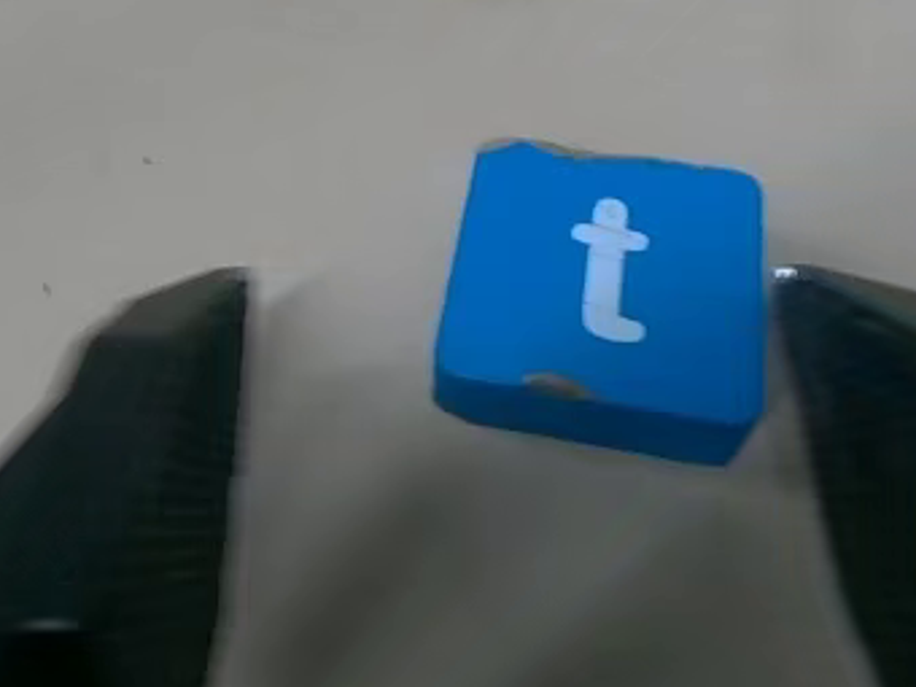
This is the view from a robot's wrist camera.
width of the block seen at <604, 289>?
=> 0.031 meters
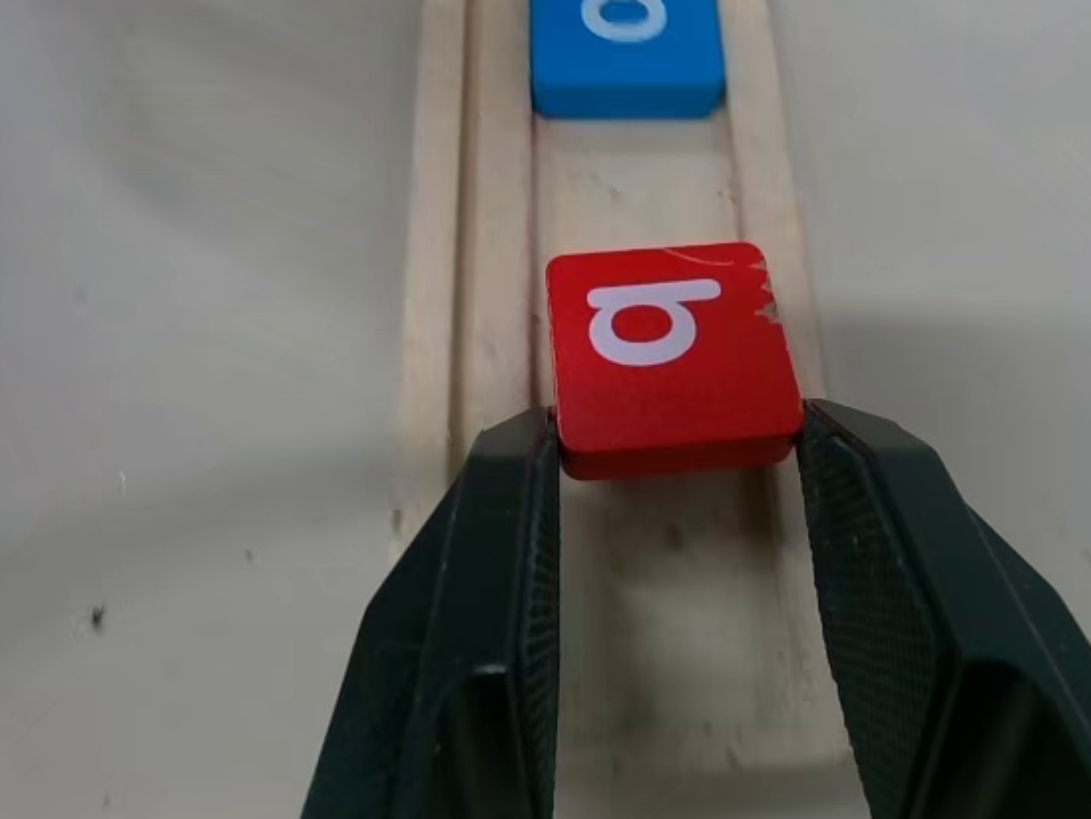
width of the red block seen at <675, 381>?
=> 0.029 meters
